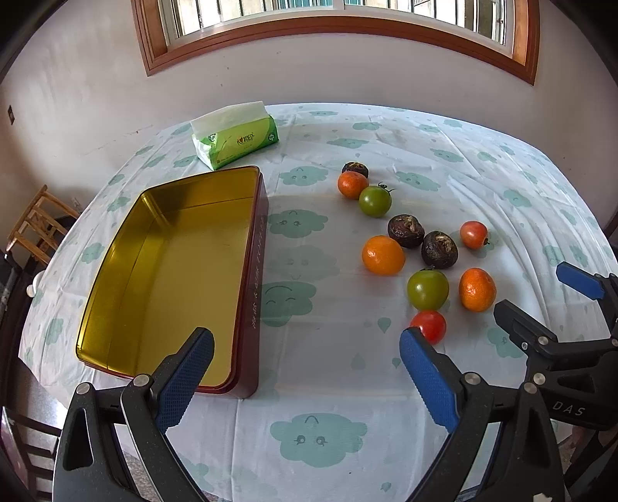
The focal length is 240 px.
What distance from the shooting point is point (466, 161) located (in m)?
0.339

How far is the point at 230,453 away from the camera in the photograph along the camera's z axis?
13.1cm

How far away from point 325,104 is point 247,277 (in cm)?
55.7

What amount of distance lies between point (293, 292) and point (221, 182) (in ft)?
0.547

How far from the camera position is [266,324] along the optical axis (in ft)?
0.642

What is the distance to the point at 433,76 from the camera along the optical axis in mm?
540

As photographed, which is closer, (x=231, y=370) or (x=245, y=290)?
(x=231, y=370)

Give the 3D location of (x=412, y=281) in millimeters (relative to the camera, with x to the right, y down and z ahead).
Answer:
(86, 16, 181)

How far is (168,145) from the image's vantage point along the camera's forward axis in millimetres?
476

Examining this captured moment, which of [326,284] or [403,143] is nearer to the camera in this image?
[326,284]

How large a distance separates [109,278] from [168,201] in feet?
0.440

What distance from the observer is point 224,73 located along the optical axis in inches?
24.53

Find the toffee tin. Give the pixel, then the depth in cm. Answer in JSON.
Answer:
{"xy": [253, 278], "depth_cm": 18.5}

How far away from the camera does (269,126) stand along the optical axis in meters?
0.357

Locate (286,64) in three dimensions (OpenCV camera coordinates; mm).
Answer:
(-73, -671, 596)

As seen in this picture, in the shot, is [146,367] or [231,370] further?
[146,367]

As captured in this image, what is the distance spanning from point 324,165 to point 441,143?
26.8cm

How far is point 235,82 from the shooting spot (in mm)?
655
